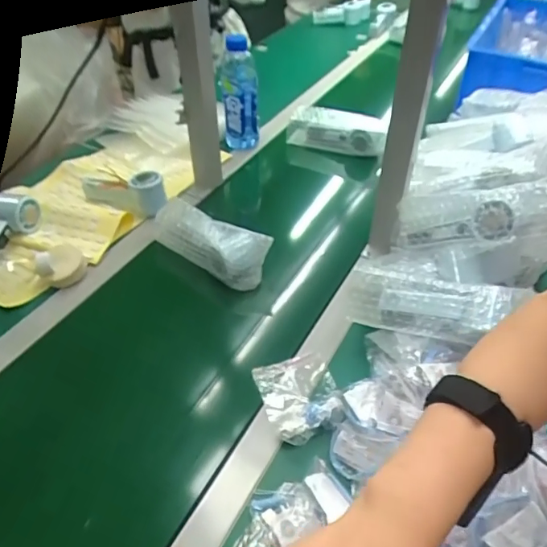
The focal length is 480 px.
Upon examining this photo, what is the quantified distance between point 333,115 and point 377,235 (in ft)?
1.320

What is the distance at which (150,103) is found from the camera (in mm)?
992

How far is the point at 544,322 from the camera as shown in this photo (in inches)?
13.08

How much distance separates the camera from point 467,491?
280 mm

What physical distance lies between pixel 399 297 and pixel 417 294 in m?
0.020

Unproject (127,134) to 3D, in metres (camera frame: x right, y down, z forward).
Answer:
(-0.283, -0.269, 0.937)

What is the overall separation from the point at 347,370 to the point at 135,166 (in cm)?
55.0

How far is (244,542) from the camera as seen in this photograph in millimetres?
453

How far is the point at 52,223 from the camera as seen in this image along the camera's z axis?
769mm

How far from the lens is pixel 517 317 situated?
346 mm

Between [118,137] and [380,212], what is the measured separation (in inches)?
24.23

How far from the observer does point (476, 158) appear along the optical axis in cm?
73.7

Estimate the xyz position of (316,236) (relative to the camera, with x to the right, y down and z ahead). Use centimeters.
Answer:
(11.4, -9.7, 128.7)

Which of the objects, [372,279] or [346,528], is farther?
[372,279]

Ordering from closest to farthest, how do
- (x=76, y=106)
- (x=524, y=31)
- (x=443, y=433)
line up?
(x=443, y=433) → (x=76, y=106) → (x=524, y=31)

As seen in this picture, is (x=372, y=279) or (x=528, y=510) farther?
(x=372, y=279)

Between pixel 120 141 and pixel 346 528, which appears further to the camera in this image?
pixel 120 141

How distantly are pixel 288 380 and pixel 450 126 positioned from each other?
0.501m

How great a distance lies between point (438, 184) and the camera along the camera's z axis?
2.139 ft

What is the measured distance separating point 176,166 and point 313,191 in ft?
1.145

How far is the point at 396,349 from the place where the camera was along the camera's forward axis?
570 millimetres

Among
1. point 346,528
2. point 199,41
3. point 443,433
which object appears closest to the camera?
point 346,528

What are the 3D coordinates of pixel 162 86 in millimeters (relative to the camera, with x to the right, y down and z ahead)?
(-271, -455, 1178)
